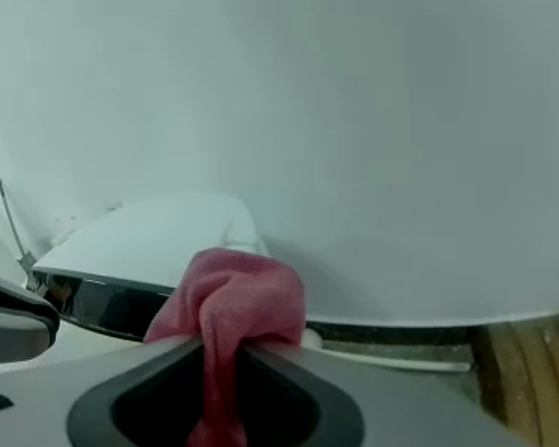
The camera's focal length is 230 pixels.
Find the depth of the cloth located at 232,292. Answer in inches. 3.9 inches.
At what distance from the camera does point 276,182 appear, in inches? 15.4 inches.
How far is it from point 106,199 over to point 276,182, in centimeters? 46.9 centimeters.
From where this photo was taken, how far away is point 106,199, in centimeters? 49.7 centimeters.
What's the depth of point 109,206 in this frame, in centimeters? 50.9 centimeters.
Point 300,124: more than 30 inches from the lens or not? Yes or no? No.
